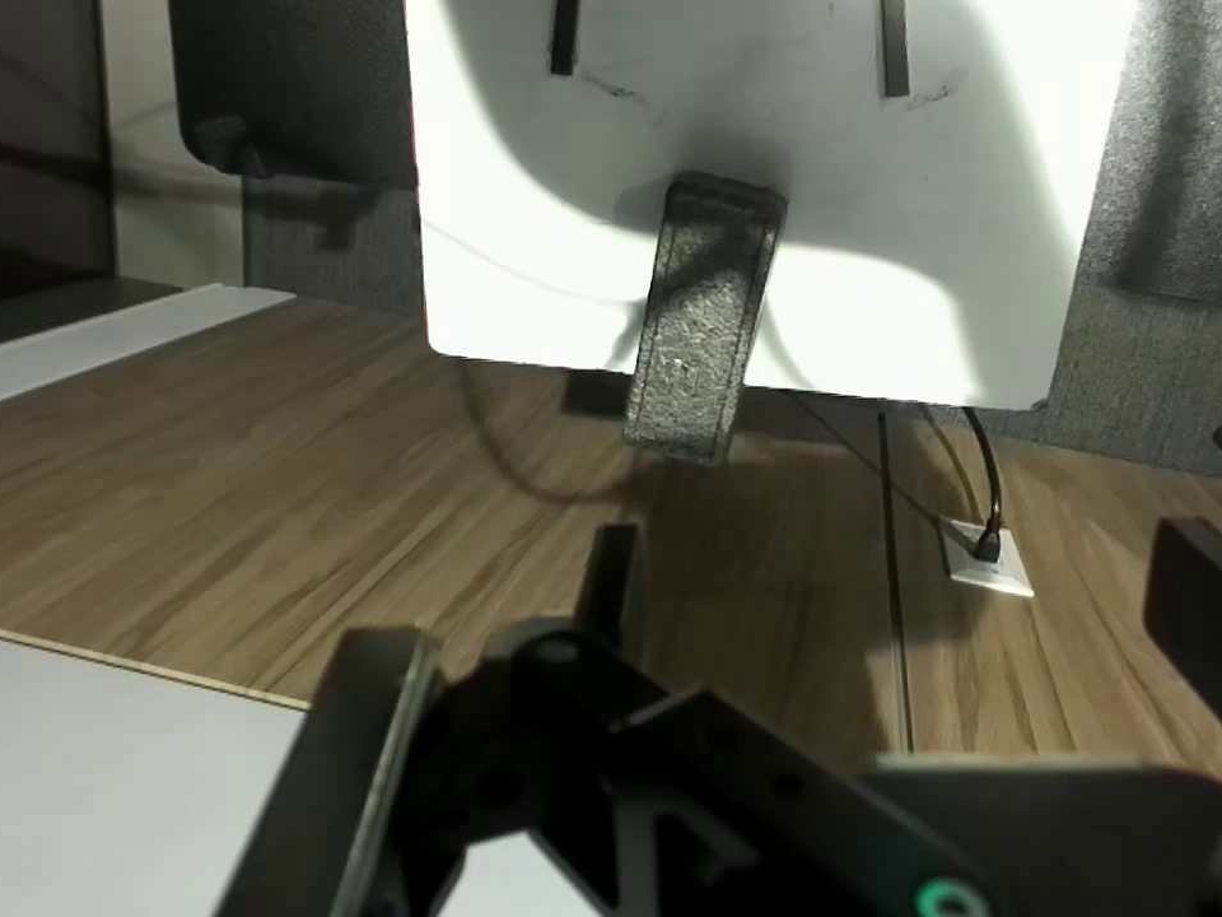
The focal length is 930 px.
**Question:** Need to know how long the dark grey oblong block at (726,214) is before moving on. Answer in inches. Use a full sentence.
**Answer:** Measured end to end, the dark grey oblong block at (726,214) is approximately 5.0 inches.

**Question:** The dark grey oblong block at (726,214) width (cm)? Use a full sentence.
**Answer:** In reality, the dark grey oblong block at (726,214) is 4.9 centimeters wide.

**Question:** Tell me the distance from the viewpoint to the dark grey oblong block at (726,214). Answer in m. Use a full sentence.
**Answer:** The range from the camera to the dark grey oblong block at (726,214) is 0.388 meters.

